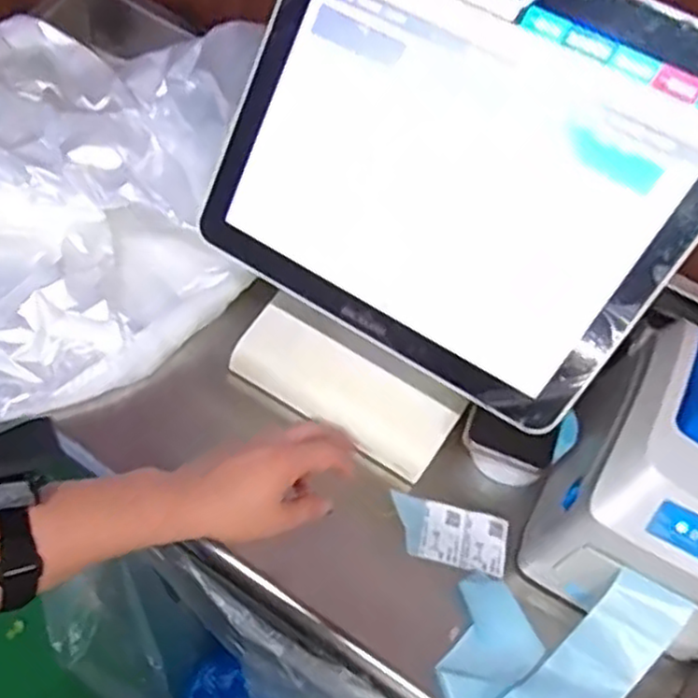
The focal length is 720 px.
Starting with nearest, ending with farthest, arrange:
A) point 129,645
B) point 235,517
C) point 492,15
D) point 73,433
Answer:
point 235,517 < point 492,15 < point 73,433 < point 129,645

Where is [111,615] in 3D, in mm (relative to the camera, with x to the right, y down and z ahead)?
(-297, 334, 826)

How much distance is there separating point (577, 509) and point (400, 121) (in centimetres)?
33.7

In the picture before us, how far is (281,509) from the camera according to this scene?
0.468 meters

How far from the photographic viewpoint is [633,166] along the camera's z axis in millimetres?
558

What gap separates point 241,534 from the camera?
1.507 ft

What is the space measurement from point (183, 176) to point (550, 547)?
507 millimetres

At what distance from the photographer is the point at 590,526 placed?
0.600 metres

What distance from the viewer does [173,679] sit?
0.919 m

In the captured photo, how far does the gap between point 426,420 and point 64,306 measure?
1.247 ft

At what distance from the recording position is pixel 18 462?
14.67 inches

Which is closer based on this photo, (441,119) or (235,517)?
(235,517)

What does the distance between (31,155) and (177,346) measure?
0.242 meters

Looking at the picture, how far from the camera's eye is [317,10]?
0.592 meters

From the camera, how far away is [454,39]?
57.7cm

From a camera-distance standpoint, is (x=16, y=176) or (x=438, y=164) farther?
(x=16, y=176)

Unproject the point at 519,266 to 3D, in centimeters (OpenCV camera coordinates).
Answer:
(12.4, -5.7, 59.8)

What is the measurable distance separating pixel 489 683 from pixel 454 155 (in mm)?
434

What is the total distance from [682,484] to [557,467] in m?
0.136

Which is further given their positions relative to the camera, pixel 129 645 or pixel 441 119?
pixel 129 645

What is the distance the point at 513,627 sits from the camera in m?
0.634

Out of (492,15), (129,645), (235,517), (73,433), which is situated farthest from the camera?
(129,645)

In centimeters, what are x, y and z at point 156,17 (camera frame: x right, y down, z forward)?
(-24.7, -40.5, 94.4)
